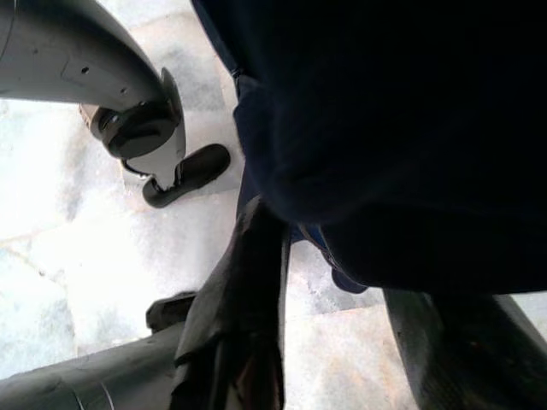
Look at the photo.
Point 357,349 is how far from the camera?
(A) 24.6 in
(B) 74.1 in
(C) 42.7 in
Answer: A
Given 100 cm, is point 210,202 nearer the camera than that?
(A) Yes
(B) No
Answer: A
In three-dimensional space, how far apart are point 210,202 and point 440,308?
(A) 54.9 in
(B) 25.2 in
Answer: B
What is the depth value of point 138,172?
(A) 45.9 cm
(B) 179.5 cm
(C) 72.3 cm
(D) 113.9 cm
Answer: A
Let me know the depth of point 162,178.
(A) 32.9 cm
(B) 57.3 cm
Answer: B
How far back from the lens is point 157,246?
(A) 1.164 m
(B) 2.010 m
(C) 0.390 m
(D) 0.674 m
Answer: D
